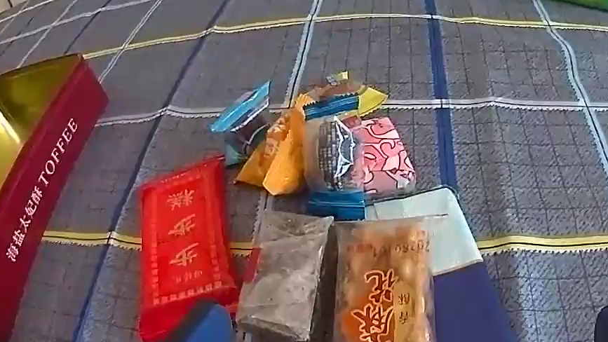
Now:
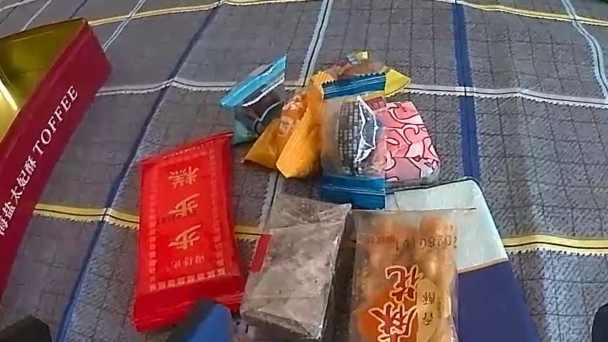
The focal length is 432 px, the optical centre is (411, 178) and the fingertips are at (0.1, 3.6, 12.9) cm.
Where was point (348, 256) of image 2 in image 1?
[332, 264]
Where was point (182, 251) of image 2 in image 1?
[182, 268]
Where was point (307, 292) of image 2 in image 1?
[295, 299]
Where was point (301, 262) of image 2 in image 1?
[288, 272]
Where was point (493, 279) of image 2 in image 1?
[468, 280]
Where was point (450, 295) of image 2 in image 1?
[424, 294]
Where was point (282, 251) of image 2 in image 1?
[271, 262]
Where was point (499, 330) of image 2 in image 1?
[475, 326]
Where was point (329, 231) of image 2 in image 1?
[313, 242]
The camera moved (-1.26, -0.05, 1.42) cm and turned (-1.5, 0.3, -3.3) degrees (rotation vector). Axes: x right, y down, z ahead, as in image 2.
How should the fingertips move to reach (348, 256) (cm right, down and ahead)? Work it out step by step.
Same point in image 1: (332, 264)
Lens distortion: too large to triangulate
Estimated depth ≈ 18.1 cm
Right of the camera = (x - centre x) · depth / focal length = (348 - 411) · 18.1 / 432 = -2.6 cm
Down from the camera = (y - centre y) · depth / focal length = (256 - 178) · 18.1 / 432 = 3.3 cm
Offset = (right, down, depth) - fingertips = (-2.6, 3.3, 18.1) - (0.1, 3.6, 12.9) = (-2.7, -0.3, 5.2) cm
Is that point where the fingertips would close? no
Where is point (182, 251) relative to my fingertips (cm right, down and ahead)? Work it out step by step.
Same point in image 1: (182, 268)
Lens distortion: too large to triangulate
Estimated depth ≈ 18.0 cm
Right of the camera ≈ -10.7 cm
Down from the camera ≈ 3.4 cm
Offset = (right, down, depth) - fingertips = (-10.7, 3.4, 18.0) - (0.1, 3.6, 12.9) = (-10.8, -0.2, 5.1) cm
Is that point where the fingertips would close? no
